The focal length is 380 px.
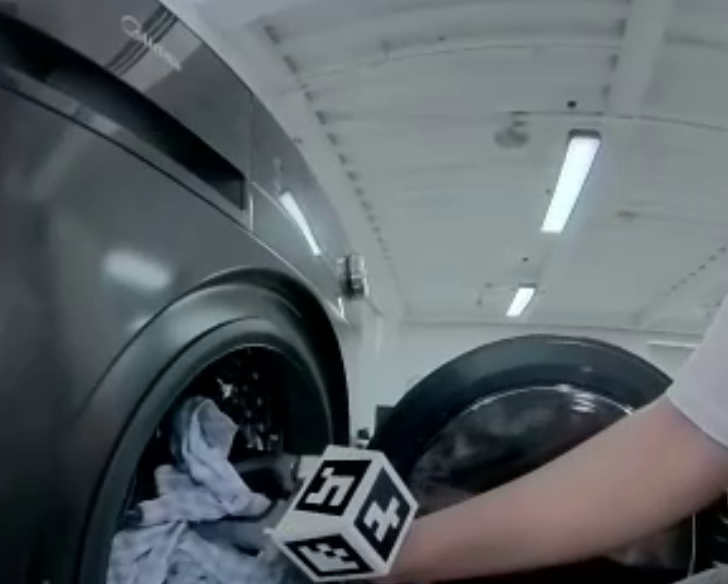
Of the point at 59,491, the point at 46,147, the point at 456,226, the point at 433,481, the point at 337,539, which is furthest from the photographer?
the point at 456,226

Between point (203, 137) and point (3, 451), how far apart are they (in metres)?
0.205

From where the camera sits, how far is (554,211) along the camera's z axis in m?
3.445

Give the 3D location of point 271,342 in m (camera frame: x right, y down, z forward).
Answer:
(-0.076, 0.040, 0.317)

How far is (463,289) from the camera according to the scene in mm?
5333

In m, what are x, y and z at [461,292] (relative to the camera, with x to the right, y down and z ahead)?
(1.297, -0.026, 5.423)

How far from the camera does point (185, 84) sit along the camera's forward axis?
21.7 centimetres

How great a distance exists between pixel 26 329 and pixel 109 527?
0.335ft

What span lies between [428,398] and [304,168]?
0.276 meters

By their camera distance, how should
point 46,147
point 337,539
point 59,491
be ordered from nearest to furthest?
point 59,491
point 46,147
point 337,539

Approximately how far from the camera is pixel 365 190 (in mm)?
3465

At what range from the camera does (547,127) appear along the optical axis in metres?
2.583

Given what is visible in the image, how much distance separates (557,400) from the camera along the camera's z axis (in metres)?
0.426

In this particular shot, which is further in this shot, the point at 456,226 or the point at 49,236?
the point at 456,226

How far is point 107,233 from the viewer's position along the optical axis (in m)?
0.149

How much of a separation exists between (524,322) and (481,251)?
2147 mm

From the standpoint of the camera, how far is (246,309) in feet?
0.878

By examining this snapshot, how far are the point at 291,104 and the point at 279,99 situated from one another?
0.145 m

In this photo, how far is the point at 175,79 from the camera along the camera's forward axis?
209 mm

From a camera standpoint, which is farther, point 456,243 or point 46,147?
point 456,243

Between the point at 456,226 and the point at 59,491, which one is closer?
the point at 59,491

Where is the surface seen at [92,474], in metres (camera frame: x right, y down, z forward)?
(-0.114, 0.072, 0.122)

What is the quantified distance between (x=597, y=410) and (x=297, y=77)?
2.452 meters
